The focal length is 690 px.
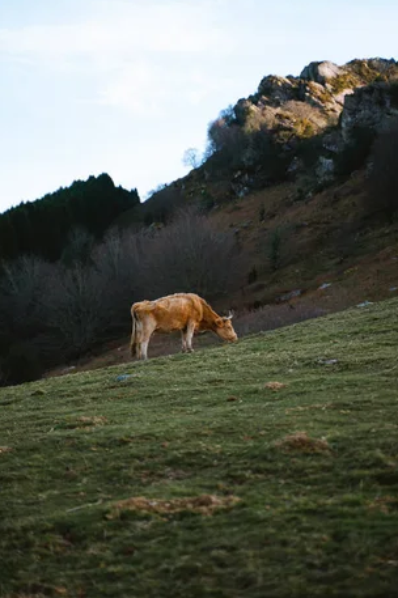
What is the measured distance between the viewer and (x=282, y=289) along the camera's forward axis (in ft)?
233

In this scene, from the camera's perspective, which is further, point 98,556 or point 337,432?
point 337,432

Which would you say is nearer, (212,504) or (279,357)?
(212,504)

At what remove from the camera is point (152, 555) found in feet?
23.1

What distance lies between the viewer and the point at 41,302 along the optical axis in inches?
2976

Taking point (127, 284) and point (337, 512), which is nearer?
point (337, 512)

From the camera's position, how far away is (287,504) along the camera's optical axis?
7.74m

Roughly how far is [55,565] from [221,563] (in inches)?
69.5

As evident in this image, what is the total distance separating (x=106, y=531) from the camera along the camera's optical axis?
25.0 ft

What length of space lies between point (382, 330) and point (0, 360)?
4587 cm

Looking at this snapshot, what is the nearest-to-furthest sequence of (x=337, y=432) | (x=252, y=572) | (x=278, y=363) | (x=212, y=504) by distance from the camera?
(x=252, y=572) → (x=212, y=504) → (x=337, y=432) → (x=278, y=363)

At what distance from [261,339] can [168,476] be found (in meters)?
15.5

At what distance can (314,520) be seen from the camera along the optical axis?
727 cm

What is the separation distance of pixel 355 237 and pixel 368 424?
71.1 m

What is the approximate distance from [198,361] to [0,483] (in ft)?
35.9

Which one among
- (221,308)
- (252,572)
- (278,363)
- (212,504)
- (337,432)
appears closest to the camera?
(252,572)

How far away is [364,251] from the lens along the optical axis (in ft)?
238

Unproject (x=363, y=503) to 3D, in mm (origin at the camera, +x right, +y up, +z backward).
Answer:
(1772, -2202, -7545)

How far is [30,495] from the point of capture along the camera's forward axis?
9246mm

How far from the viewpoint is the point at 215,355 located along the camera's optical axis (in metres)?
21.5

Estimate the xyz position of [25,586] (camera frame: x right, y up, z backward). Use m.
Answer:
(-1.71, -2.84, -6.88)

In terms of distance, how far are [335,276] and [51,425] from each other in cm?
5529

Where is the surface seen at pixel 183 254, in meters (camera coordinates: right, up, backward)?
(-1.58, 4.67, -72.39)
